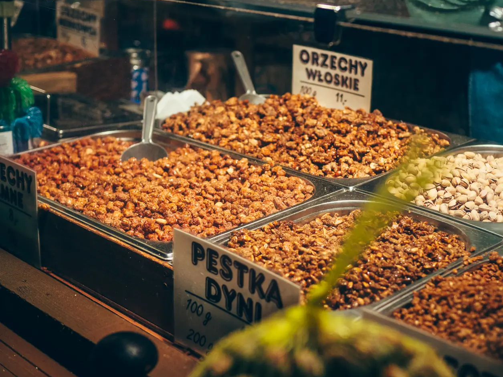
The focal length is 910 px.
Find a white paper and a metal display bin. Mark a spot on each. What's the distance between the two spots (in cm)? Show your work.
White paper: pixel (220, 291), depth ≈ 101.5 cm
Metal display bin: pixel (358, 202), depth ≈ 129.2 cm
Difference across the image ≈ 19.8 cm
Depth difference = 129.2 - 101.5 = 27.7 cm
Straight-line distance = √(difference across the image² + depth difference²) = √(19.8² + 27.7²) = 34.0 cm
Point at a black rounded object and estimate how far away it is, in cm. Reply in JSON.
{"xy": [124, 357], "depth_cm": 88.4}
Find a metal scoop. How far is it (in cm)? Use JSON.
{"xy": [146, 136], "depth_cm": 155.1}
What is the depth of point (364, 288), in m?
1.07
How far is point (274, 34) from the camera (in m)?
1.83
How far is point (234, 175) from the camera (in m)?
1.40
